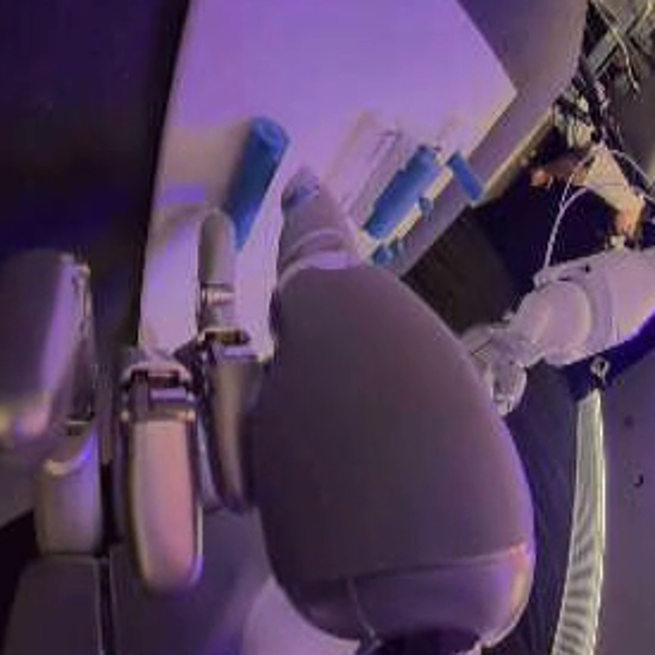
Estimate the depth separation of the task board at pixel (329,10) relative to the spot at (96,5).
A: 2 inches
B: 3 inches
A
Could you check which is nearer to the camera, the spot at (134,13) or the spot at (53,217)?
A: the spot at (134,13)
B: the spot at (53,217)
A
distance from camera to the spot at (227,129)?
A: 4 inches
B: 1 inch
C: 2 inches
A
Tell me how far into the scene the spot at (244,156) sits, measured from the camera.
A: 5 inches
B: 2 inches
C: 9 inches
A
delta depth the spot at (439,5) vs the spot at (89,139)?
2 inches
Based on this photo, what's the distance between the spot at (96,5) and the task board at pixel (329,10)?
A: 3 inches
B: 5 inches
A
Estimate, in the real 3D scene, the distance from the spot at (227,129) to the spot at (89,139).
A: 3 inches
B: 10 inches
C: 6 inches
D: 2 inches
D
